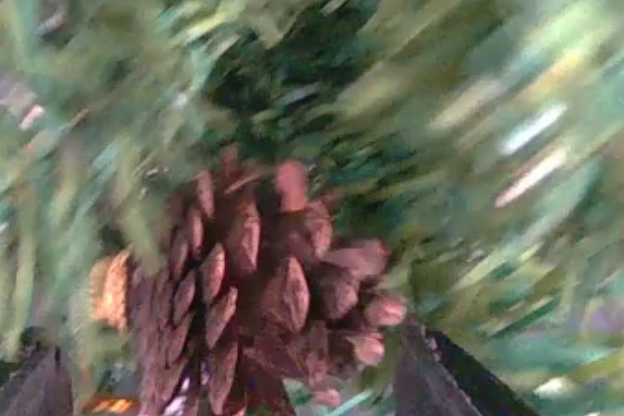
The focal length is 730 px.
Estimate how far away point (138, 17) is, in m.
0.109
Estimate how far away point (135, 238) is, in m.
0.107
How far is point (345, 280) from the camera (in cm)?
10.3
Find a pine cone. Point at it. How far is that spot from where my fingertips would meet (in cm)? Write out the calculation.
Where the fingertips would meet: at (237, 366), depth ≈ 9.6 cm
Pine cone: at (256, 304), depth ≈ 10.2 cm
Forward = object depth − fingertip depth = 10.2 − 9.6 = 0.6 cm
Right of the fingertips ≈ 0.3 cm
Down from the fingertips ≈ -0.7 cm
Total distance = √(forward² + right² + down²) = √(0.6² + 0.3² + (-0.7)²) = 1.0 cm
